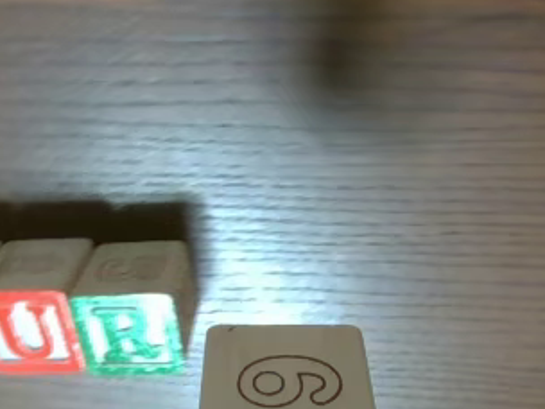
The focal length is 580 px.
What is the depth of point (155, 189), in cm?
17.6
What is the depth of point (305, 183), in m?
0.17
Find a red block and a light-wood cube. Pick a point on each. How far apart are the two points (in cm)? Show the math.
Red block: pixel (22, 320), depth ~ 16.7 cm
Light-wood cube: pixel (133, 293), depth ~ 16.2 cm
Offset across the image ~ 3.4 cm
Depth offset = 16.7 - 16.2 = 0.5 cm
Straight-line distance = sqrt(offset across the image**2 + depth offset**2) = sqrt(3.4**2 + 0.5**2) = 3.4 cm
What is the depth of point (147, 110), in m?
0.16
